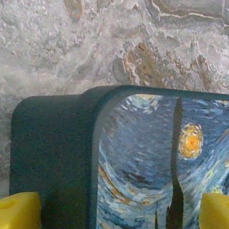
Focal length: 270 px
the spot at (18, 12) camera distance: 131 mm
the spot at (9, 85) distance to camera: 130 mm
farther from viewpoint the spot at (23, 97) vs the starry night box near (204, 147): the spot at (23, 97)
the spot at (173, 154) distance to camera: 88 mm
